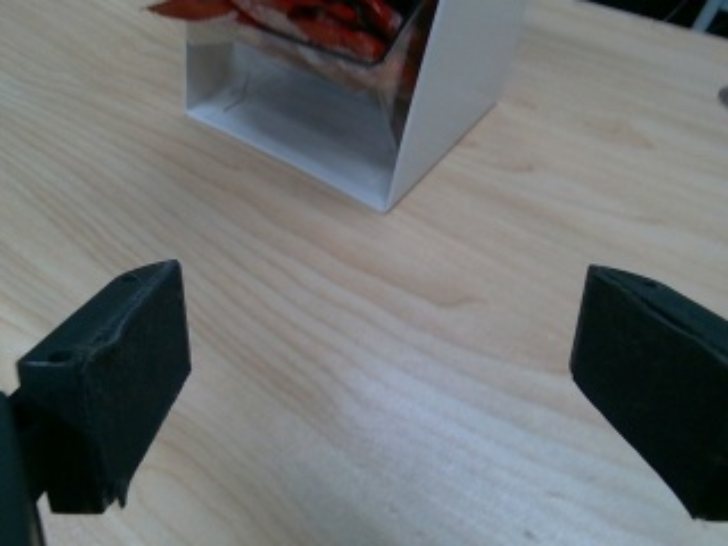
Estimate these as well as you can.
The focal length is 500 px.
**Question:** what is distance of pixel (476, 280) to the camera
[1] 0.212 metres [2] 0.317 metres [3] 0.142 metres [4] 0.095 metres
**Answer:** 1

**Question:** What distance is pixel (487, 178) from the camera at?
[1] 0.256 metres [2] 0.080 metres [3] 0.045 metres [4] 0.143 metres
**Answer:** 1

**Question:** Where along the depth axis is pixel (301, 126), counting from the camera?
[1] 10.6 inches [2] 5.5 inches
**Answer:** 1

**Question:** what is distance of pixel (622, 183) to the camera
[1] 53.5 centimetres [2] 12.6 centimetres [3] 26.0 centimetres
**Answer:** 3

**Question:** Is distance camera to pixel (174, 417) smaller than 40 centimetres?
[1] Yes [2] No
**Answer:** 1

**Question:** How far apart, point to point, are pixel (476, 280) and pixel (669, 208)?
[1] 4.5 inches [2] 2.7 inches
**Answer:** 1

